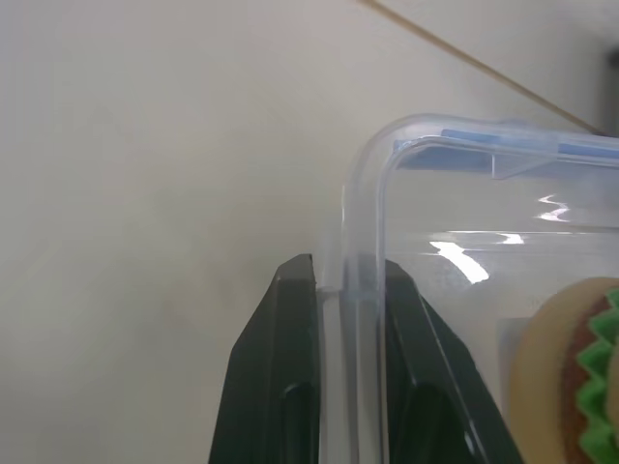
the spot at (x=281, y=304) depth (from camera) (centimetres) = 7.1
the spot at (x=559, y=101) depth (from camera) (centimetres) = 23.4
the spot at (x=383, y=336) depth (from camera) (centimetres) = 7.4
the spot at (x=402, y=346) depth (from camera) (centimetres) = 6.4
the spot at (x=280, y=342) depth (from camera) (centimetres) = 6.4
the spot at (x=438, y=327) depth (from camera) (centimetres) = 7.0
